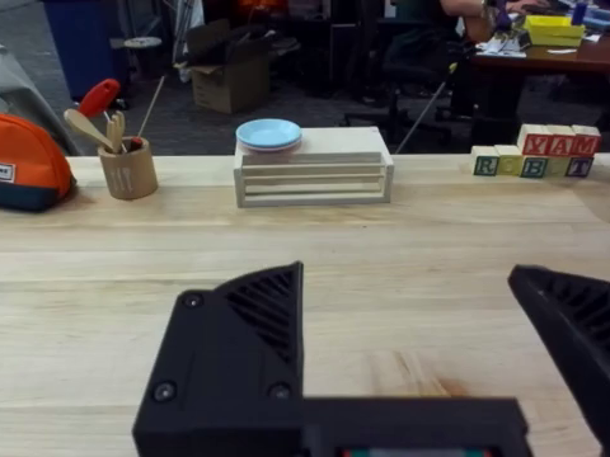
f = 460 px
Could you figure out which of the spot at (10,164) and the spot at (355,72) is farther away?
The spot at (355,72)
If you measured straight from the letter blocks seen at (536,151) to the spot at (10,164) with a ruler, what would you get?
About 0.64 meters
Which is farther away in this picture, the letter blocks seen at (536,151) or the spot at (461,353)?
The letter blocks seen at (536,151)
what is distance of the spot at (404,45) to the camera
About 2.11 meters
What is the depth value of the spot at (563,84)?
About 3.29 meters
